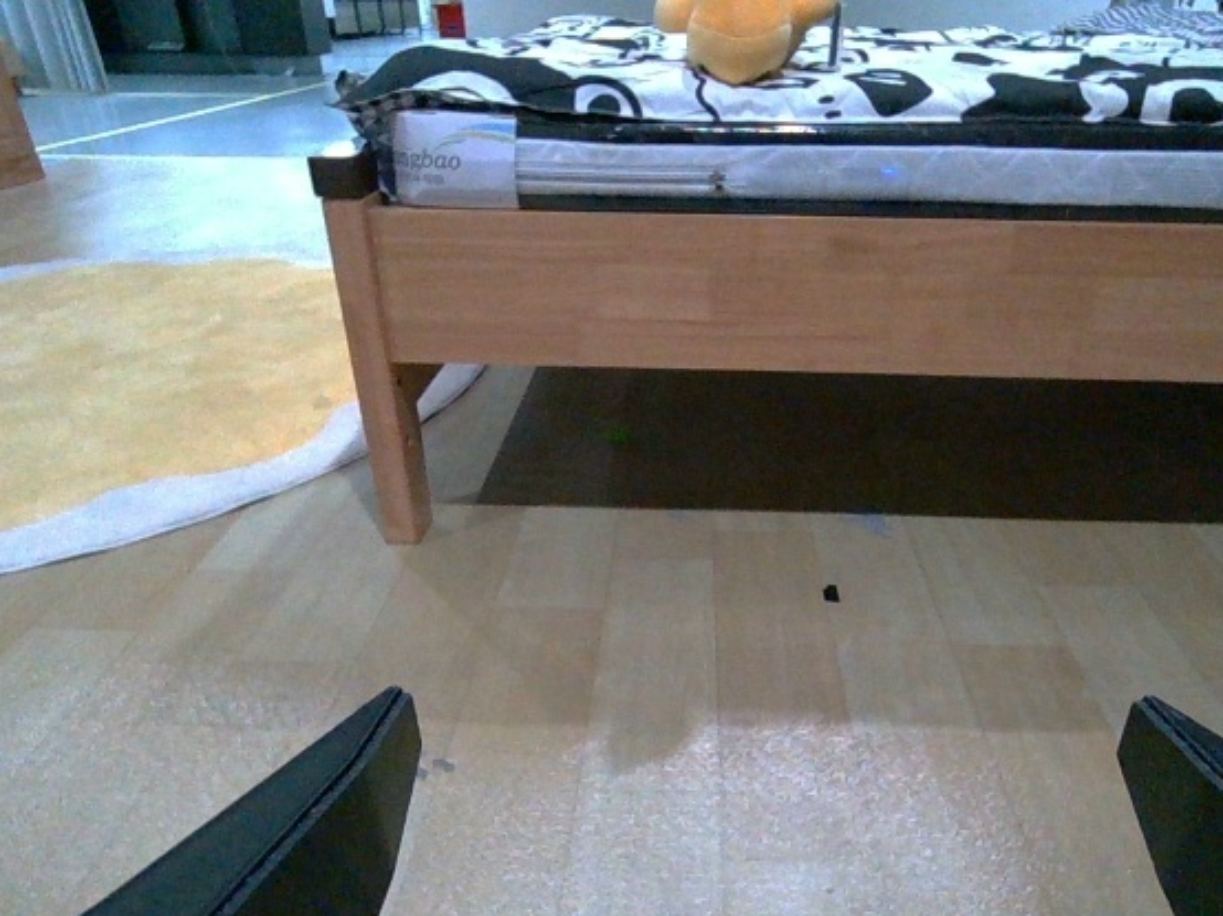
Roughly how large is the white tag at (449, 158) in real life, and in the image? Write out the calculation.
True size ≈ 11.8 cm
Endpoints: (394, 158), (513, 158)
Size in pixels = 513 - 394 = 119 px
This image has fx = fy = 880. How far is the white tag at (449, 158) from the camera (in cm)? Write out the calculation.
Depth = focal length × true size / size in pixels = 880 × 11.8 / 119 = 87.3 cm
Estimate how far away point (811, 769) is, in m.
0.79
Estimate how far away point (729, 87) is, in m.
0.86
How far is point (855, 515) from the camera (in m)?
1.18
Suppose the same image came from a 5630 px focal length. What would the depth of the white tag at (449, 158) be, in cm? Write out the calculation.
Depth = focal length × true size / size in pixels = 5630 × 11.8 / 119 = 558.3 cm
